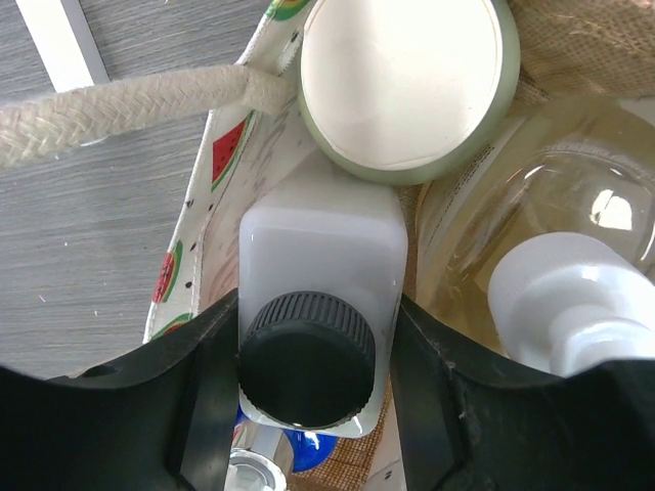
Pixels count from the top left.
The range from the camera to the spot at pixel (398, 262) is 10 cm.
As far as I can tell, the spot at pixel (249, 328) is 11 cm from the camera.
From the cream-lidded jar at (407, 77) to the white pump at (558, 292) it is 7 cm.
Of the spot at pixel (95, 297) and the black cap at (309, 362), the one in front from the camera's view is the black cap at (309, 362).
